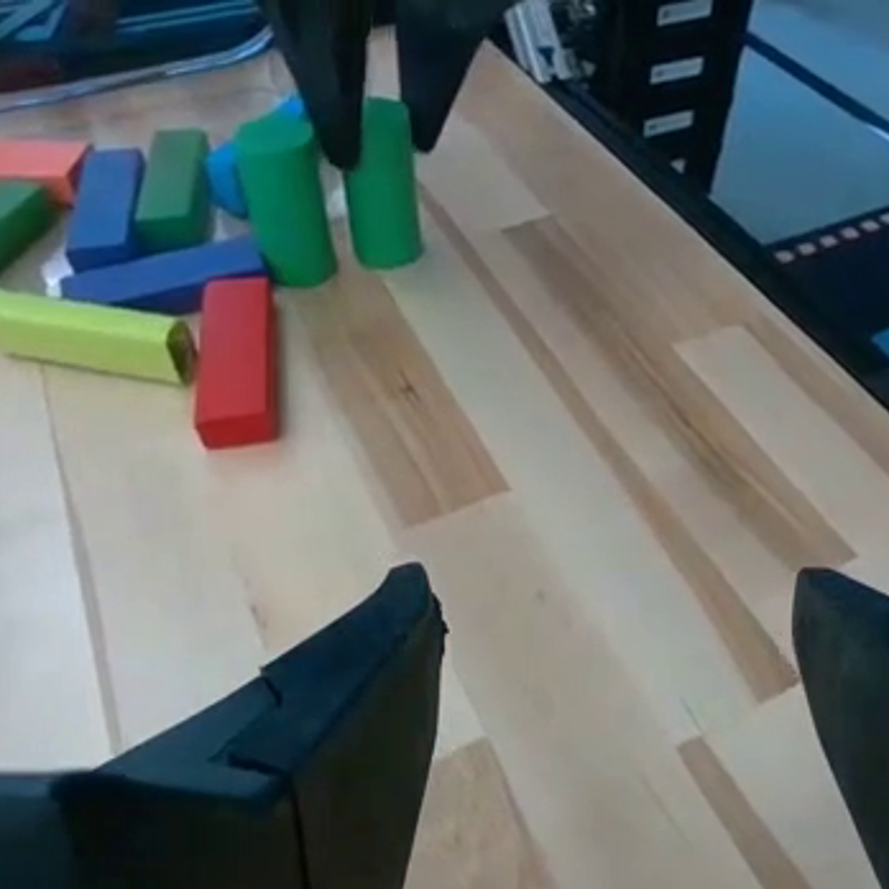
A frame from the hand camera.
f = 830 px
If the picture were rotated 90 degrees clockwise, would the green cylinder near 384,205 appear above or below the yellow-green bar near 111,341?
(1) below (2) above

1

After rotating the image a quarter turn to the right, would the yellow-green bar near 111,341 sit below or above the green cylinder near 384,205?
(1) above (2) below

1

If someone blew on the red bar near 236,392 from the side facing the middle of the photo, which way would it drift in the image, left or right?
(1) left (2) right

1

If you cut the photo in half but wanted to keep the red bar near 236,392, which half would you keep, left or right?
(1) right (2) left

2

